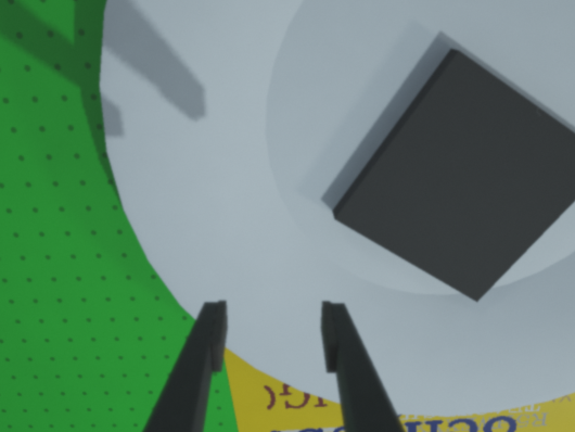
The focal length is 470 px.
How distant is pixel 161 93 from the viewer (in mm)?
143

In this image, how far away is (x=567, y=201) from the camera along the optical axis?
163 millimetres

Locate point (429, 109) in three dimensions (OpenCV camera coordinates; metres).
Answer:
(0.044, -0.033, 0.149)

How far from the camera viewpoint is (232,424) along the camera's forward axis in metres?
0.219

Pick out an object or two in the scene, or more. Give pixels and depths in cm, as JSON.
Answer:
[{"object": "tile", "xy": [469, 178], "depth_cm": 15.9}, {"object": "plate", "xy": [297, 118], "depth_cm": 15.7}]

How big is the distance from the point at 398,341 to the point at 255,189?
0.083m

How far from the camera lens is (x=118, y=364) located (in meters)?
0.204

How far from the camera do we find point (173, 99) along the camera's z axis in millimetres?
145

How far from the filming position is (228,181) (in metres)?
0.160

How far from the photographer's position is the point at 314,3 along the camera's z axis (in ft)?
0.469

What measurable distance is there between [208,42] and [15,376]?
171mm

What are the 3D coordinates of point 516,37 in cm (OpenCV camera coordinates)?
(7.0, -5.4, 14.8)

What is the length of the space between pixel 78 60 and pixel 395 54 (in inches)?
4.00

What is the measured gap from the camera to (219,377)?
0.681ft
